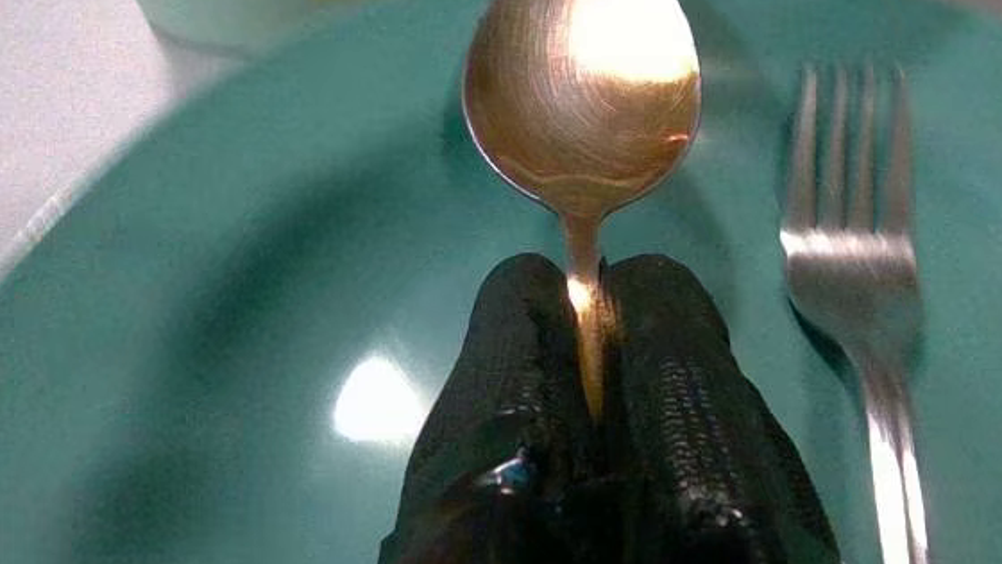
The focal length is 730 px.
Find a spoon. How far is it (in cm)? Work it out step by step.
Location: (584, 81)
Edges: (467, 127), (650, 189)
Apparent size = sqrt((650 - 467)**2 + (189 - 127)**2) = 193 px
Real size ~ 3.2 cm
Distance from the camera = focal length * real size / apparent size = 730 * 3.2 / 193 = 12.1 cm
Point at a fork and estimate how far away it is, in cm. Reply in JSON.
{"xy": [847, 231], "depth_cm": 13.6}
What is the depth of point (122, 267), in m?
0.121
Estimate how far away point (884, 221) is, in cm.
13.6
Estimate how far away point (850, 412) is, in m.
0.122
